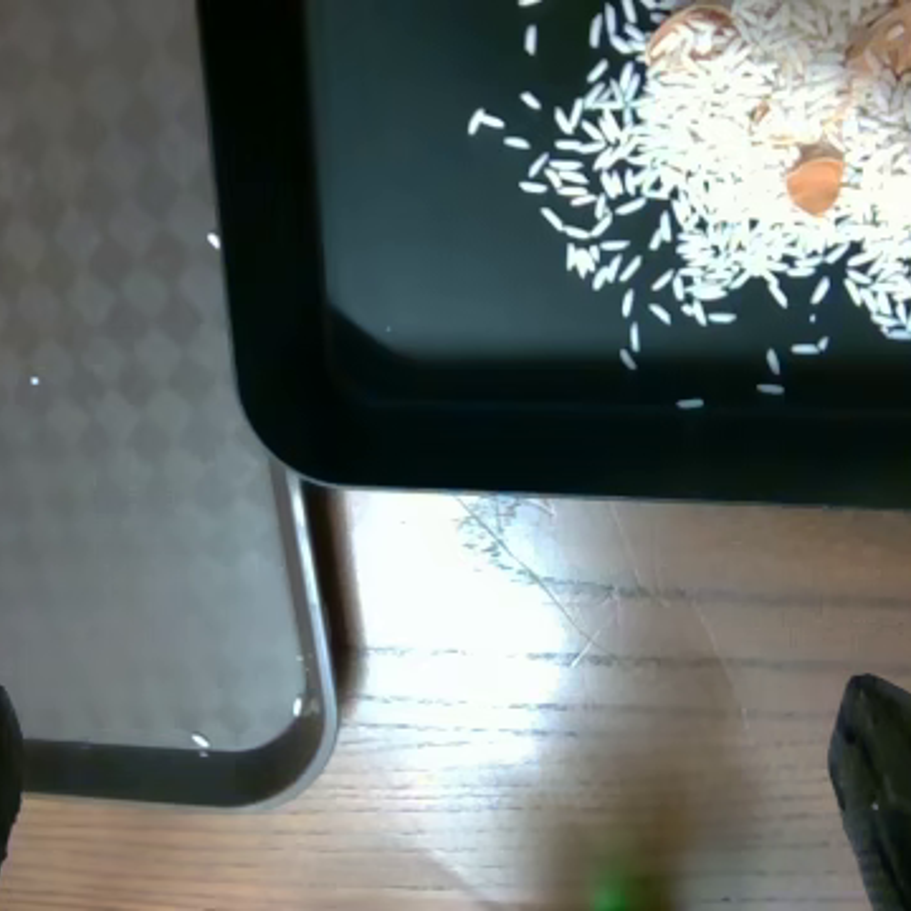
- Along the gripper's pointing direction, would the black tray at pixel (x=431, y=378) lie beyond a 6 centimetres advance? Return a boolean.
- True
